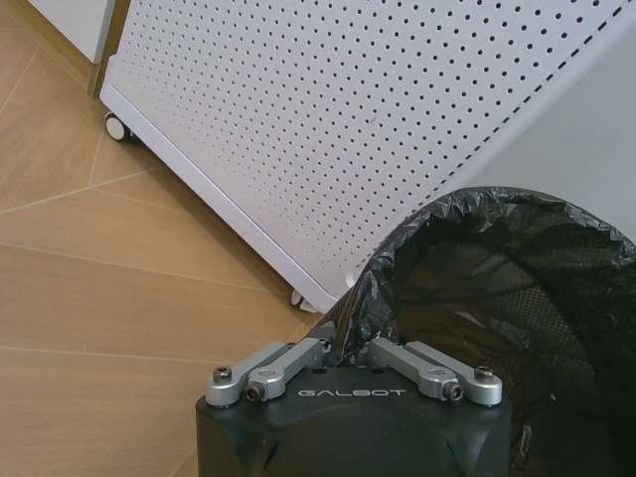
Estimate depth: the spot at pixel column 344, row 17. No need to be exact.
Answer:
About 45 centimetres
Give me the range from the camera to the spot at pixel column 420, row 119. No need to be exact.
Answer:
About 46 centimetres
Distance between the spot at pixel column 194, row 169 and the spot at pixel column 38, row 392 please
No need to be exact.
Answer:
About 37 centimetres
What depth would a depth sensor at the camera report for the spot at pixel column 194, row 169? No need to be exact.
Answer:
About 64 centimetres
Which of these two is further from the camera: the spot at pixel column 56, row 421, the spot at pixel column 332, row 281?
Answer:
The spot at pixel column 332, row 281
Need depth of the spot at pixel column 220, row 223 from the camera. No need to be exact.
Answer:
About 73 centimetres
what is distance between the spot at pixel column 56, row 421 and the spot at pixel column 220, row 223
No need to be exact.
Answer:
About 41 centimetres
